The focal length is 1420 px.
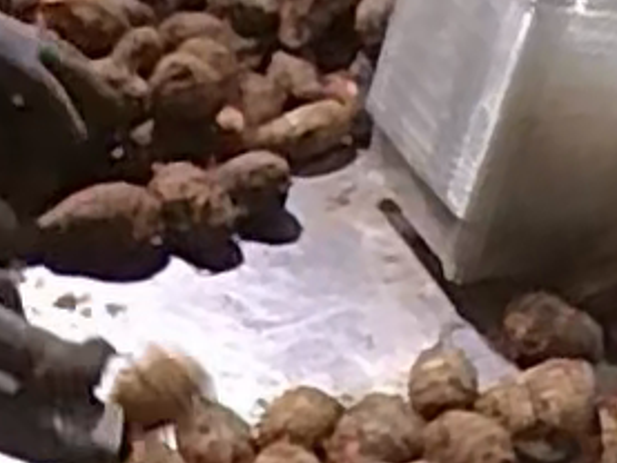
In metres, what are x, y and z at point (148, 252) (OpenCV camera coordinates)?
(-0.101, 0.013, 0.917)

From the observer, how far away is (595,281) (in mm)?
878

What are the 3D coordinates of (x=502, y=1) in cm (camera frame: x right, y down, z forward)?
(11.2, -13.4, 81.7)

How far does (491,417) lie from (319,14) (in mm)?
399

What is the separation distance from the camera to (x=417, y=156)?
872 millimetres

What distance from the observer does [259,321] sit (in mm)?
882

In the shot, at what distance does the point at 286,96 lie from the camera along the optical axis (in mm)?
1048

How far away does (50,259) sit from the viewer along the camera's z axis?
2.992 feet

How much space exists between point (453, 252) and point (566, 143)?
0.354 feet

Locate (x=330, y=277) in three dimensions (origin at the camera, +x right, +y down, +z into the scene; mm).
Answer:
(15, 29, 908)

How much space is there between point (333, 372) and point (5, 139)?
0.267 meters

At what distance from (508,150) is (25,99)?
303mm

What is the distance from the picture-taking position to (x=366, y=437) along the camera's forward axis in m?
0.740

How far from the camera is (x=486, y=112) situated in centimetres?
82.0

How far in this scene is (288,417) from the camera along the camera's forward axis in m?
0.746

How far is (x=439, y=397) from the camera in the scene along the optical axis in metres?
0.781

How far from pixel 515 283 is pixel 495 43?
6.55 inches
